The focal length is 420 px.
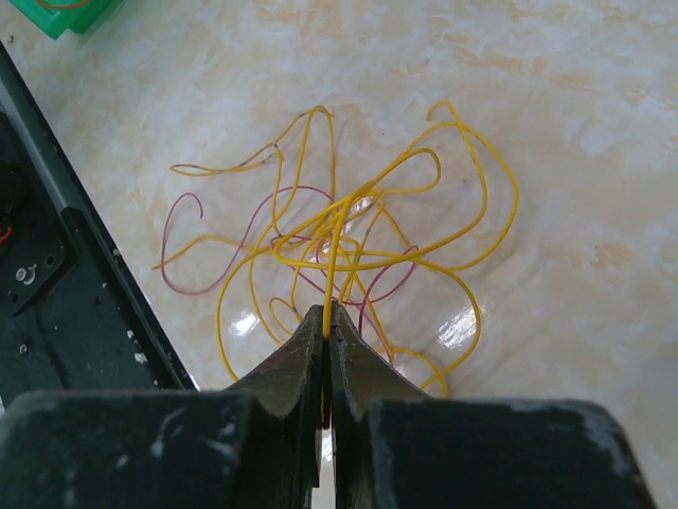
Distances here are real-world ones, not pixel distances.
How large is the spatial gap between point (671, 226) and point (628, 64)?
3.22 inches

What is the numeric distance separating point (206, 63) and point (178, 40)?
40 millimetres

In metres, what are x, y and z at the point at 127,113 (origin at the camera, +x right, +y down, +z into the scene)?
(-0.164, -0.112, 0.319)

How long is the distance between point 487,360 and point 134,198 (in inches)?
10.11

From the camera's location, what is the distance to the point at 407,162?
0.745 feet

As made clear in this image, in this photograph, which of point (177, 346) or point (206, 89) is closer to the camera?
point (177, 346)

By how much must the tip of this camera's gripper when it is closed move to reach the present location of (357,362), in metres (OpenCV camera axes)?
(0.008, 0.003, -0.056)

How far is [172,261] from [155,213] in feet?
0.131

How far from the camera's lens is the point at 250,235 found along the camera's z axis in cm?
25.4

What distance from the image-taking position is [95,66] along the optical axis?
0.346m

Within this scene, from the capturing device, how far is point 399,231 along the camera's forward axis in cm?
22.0

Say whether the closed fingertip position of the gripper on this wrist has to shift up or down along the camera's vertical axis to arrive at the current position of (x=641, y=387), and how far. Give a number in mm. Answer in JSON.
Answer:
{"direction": "down", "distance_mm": 33}

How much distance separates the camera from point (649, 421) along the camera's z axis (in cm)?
16.5

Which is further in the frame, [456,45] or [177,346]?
[177,346]

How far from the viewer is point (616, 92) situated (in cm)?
19.6

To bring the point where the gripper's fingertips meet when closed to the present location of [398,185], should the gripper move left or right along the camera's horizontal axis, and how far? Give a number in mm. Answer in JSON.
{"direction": "right", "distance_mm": 36}

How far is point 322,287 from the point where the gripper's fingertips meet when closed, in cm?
8.1

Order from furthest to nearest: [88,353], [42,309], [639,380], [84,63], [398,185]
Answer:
[84,63] → [42,309] → [88,353] → [398,185] → [639,380]

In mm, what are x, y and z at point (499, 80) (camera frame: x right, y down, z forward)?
(85, -94, 218)

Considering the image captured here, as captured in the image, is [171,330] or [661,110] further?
[171,330]

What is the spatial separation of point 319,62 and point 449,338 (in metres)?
0.187

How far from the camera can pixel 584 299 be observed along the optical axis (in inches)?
7.20

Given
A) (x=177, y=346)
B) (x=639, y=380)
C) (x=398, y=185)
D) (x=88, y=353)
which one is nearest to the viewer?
(x=639, y=380)

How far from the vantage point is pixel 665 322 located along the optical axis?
0.170 meters

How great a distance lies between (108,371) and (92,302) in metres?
0.052

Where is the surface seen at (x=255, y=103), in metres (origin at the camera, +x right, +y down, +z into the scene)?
(-0.055, -0.103, 0.275)

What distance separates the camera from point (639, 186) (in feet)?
0.605
